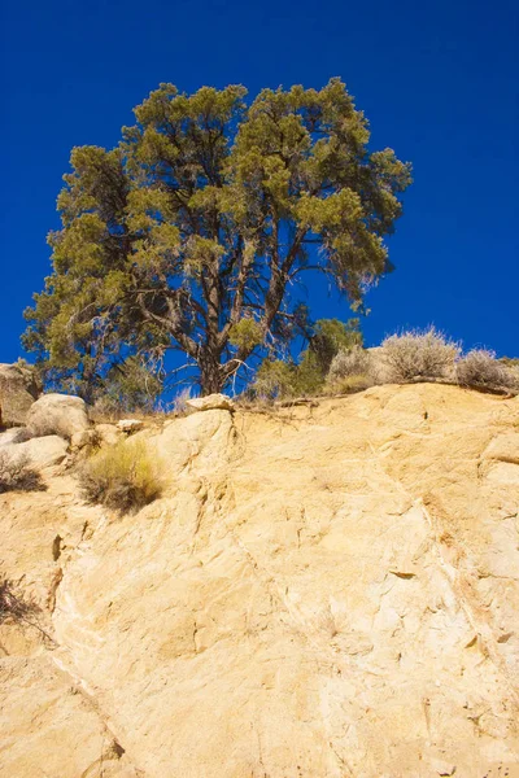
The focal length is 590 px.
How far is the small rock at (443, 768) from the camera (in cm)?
466.4
